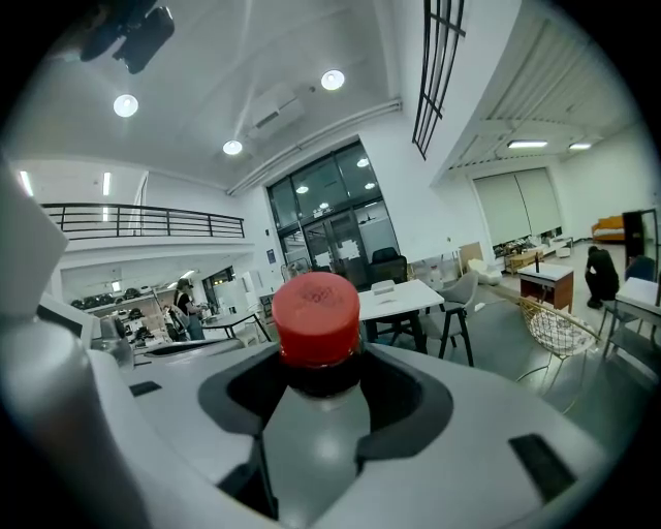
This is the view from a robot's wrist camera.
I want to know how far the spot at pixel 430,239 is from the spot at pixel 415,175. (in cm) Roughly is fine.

164 cm

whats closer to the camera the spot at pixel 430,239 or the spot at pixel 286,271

the spot at pixel 430,239

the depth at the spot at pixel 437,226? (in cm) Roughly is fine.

323 cm

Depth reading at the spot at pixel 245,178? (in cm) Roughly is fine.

431 cm

